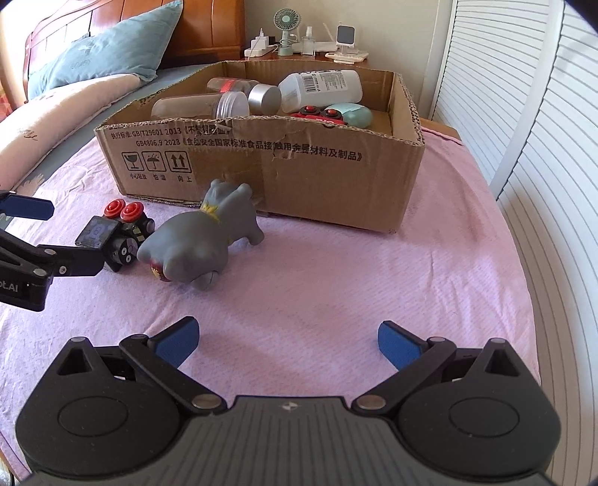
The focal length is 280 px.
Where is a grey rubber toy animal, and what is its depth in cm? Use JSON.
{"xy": [187, 250], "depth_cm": 13.6}
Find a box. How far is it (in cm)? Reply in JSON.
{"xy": [327, 172], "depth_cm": 16.3}
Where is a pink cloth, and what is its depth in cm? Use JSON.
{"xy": [295, 309], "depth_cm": 16.0}
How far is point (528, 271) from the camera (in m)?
0.344
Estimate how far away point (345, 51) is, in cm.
80.3
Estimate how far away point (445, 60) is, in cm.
80.2
